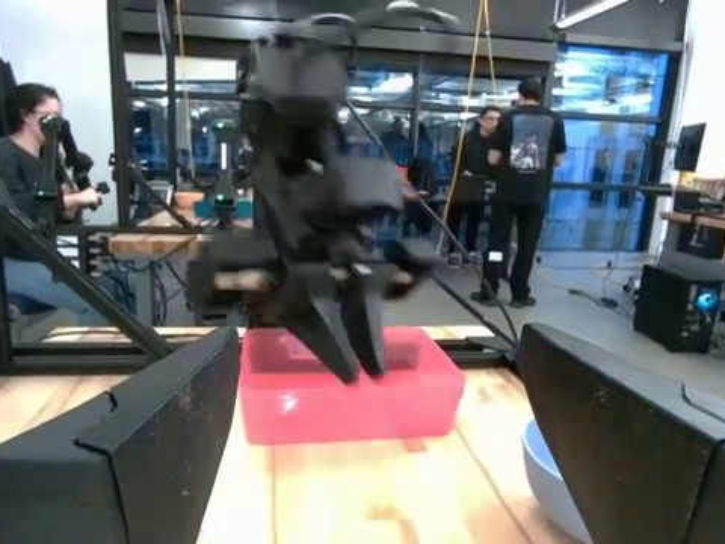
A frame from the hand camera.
Depth reading at the point at column 595, row 171?
5.20 m
Depth reading at the point at column 419, row 68?
4.56 m
Depth reading at the point at column 46, row 334?
0.77 m
Depth reading at the point at column 719, row 27?
4.52 m
Depth reading at the point at column 691, row 301?
3.11 m
Depth reading at the point at column 618, row 29?
4.89 m
